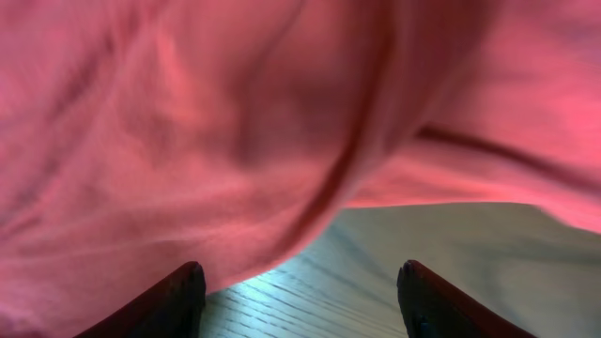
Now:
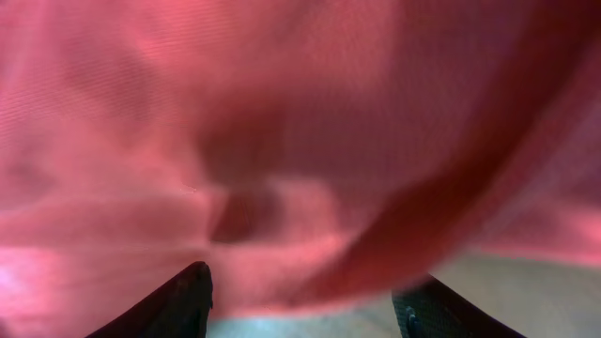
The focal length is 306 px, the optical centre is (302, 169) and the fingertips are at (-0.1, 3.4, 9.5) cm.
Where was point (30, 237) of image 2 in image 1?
[80, 243]
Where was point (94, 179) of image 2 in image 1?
[133, 192]
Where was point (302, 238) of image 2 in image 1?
[267, 217]
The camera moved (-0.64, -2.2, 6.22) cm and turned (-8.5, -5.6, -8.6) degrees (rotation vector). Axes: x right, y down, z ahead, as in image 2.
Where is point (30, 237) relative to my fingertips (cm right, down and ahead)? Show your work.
Same point in image 1: (80, 243)
Lens distortion: small
Without the rotation = (80, 243) rotated by (8.5, 5.6, 8.6) degrees = (121, 164)
Parallax in x = 121 − 30 = 91 px
Pixels from centre = 121 − 302 = -181 px
Depth = (focal length × move right − pixels from centre × move ahead) / parallax = (306 × (-0.64) − (-181) × 6.22) / 91 = (-195.84 − (-1125.82)) / 91 = 929.98 / 91 = 10.2 cm
Right of the camera = (x − centre x) × depth / focal length = (30 − 302) × 10.2 / 306 = -9.1 cm
Down from the camera = (y − centre y) × depth / focal length = (237 − 169) × 10.2 / 306 = 2.3 cm
From the fingertips = (right, down, depth) − fingertips = (-9.1, 2.3, 10.2) − (-0.1, 3.4, 9.5) = (-9.0, -1.1, 0.7) cm
Would the fingertips close on that exact spot? no
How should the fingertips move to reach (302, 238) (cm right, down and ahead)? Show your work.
Same point in image 1: (267, 217)
Lens distortion: small
Without the rotation = (267, 217) rotated by (8.5, 5.6, 8.6) degrees = (294, 168)
Parallax in y = 168 − 238 = -70 px
Pixels from centre = 168 − 169 = -1 px
Depth = (focal length × move down − pixels from centre × move ahead) / parallax = (306 × (-2.2) − (-1) × 6.22) / (-70) = (-673.2 − (-6.22)) / (-70) = -666.98 / (-70) = 9.5 cm
Right of the camera = (x − centre x) × depth / focal length = (302 − 302) × 9.5 / 306 = 0.0 cm
Down from the camera = (y − centre y) × depth / focal length = (238 − 169) × 9.5 / 306 = 2.1 cm
From the fingertips = (right, down, depth) − fingertips = (0.0, 2.1, 9.5) − (-0.1, 3.4, 9.5) = (0.1, -1.3, 0.0) cm
Would the fingertips close on that exact spot? maybe
